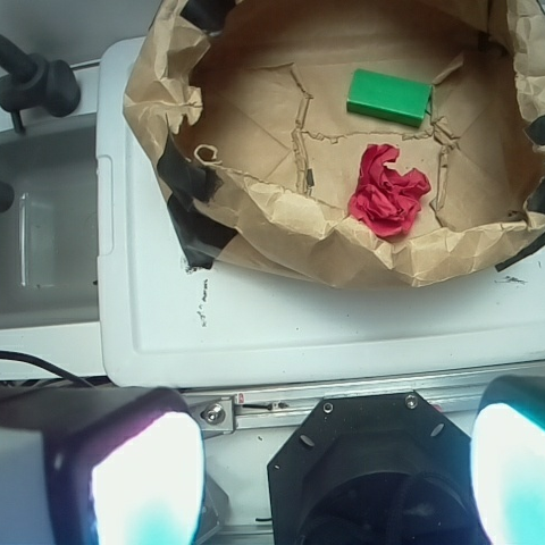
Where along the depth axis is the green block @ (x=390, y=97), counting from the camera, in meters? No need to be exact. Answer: 0.28
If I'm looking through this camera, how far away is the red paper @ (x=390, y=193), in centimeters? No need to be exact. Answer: 27
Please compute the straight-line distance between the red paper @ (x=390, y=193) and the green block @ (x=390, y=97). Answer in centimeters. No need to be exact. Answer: 8
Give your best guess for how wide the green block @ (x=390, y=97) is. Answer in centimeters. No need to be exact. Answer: 3
